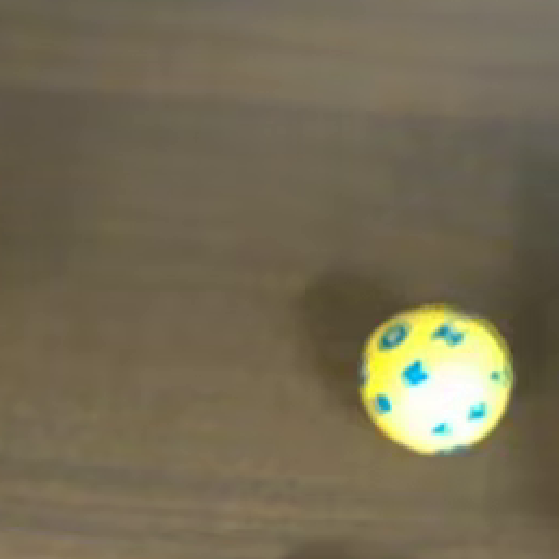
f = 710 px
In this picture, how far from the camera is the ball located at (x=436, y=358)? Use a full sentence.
The estimated depth of the ball located at (x=436, y=358) from the camera is 29.7 centimetres.
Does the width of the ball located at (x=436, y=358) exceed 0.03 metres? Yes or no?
Yes.
